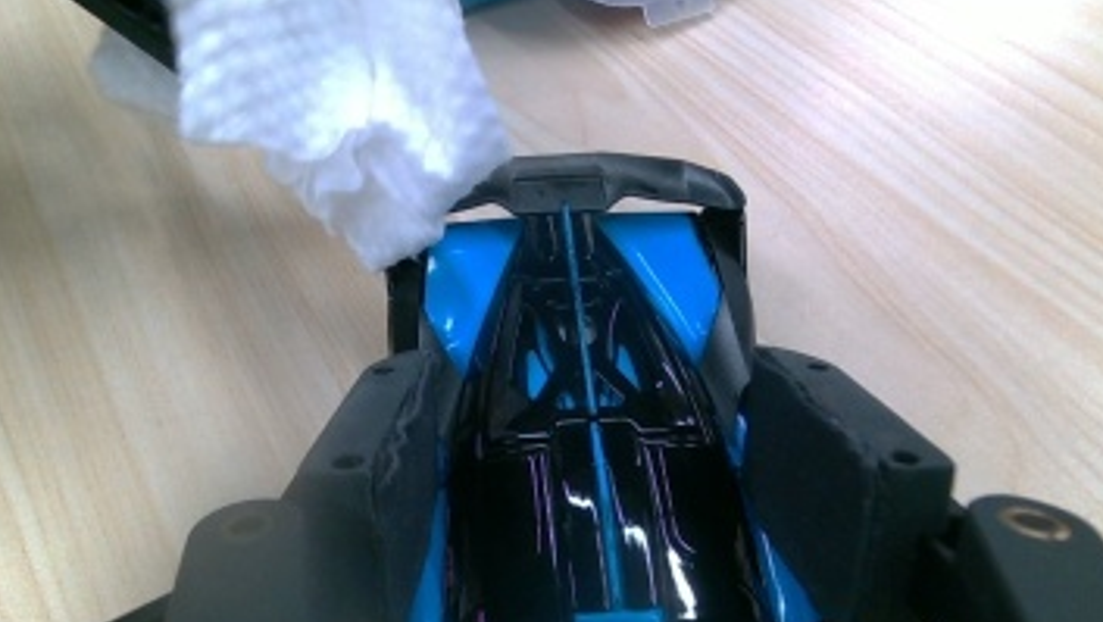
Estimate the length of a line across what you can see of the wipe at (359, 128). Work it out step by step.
Physical size ~ 5.1 cm
Edge pixels: (182, 128), (501, 128)
Apparent size = 501 - 182 = 319 px
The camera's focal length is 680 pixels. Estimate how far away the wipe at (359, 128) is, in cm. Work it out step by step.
Distance from the camera = focal length * physical size / apparent size = 680 * 5.1 / 319 = 10.9 cm
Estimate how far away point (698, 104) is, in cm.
19.2
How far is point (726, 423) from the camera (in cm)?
9.1
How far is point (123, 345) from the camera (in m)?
0.151
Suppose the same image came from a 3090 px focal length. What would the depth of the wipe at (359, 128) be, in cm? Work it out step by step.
Distance from the camera = focal length * physical size / apparent size = 3090 * 5.1 / 319 = 49.4 cm
